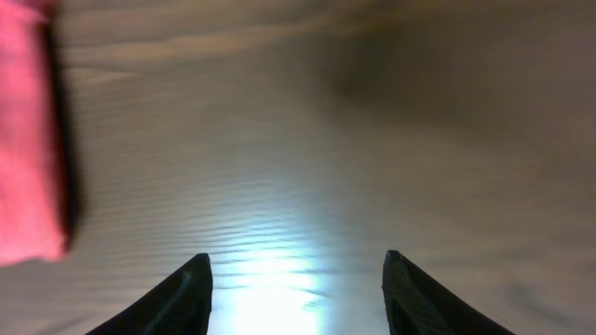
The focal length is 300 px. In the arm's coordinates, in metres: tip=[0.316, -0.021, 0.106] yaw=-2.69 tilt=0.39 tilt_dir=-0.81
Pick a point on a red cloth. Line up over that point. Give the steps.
Red cloth: at (32, 236)
Spot straight below the gripper: (317, 207)
Offset right in the image ≈ -0.227 m
Offset up in the image ≈ -0.030 m
Image right, in the arm's axes = (cos(yaw), sin(yaw)) = (cos(-2.69), sin(-2.69)) = (-0.900, -0.436)
Image up, in the arm's axes = (-sin(yaw), cos(yaw)) = (0.436, -0.900)
Move = offset right · image right + offset up · image up = -0.227 · (-0.900, -0.436) + (-0.030) · (0.436, -0.900) = (0.191, 0.126) m
New position = tip + move = (0.316, -0.021) + (0.191, 0.126) = (0.507, 0.105) m
Length of the move = √(0.191² + 0.126²) = 0.229 m
Already lined up (within 0.02 m)? 0.229 ≥ 0.02, so no
